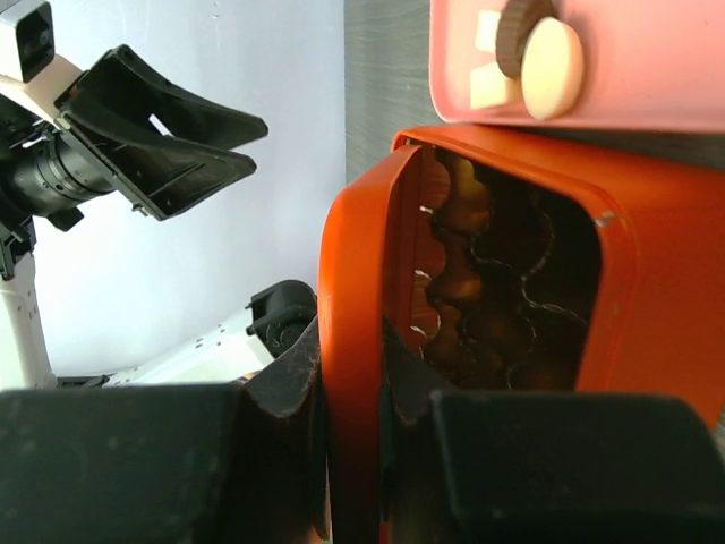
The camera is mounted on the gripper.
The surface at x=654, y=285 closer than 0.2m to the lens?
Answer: yes
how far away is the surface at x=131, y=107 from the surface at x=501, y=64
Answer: ~0.276m
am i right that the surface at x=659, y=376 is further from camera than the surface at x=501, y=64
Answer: no
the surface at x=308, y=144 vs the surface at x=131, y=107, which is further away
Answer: the surface at x=308, y=144
